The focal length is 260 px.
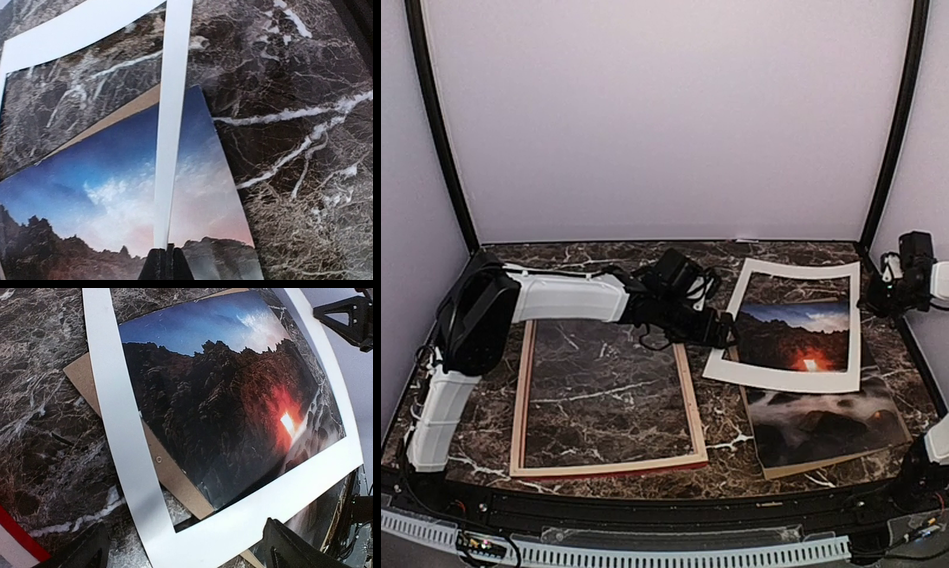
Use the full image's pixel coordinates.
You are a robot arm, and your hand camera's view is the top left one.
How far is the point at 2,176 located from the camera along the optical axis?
250 millimetres

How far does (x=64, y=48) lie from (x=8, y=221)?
202 mm

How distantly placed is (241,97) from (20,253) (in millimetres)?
274

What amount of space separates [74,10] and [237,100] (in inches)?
7.47

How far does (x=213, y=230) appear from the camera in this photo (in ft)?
0.526

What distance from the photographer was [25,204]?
225 millimetres

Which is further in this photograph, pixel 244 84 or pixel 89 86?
pixel 89 86

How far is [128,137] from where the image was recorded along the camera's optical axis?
18.6 centimetres

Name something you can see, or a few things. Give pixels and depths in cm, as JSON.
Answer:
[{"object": "black enclosure rail", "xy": [368, 43], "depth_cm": 13.6}]

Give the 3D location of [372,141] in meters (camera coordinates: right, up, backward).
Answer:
(0.117, -0.002, -0.134)

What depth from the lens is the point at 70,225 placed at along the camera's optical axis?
20.2 cm

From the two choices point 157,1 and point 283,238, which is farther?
point 157,1

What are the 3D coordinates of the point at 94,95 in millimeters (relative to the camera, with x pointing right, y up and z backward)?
(-77, 37, -206)

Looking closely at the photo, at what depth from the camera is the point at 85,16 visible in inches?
8.58

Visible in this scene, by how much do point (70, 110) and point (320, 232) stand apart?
0.220 m

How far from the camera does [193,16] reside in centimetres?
17.9

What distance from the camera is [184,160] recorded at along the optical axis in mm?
171
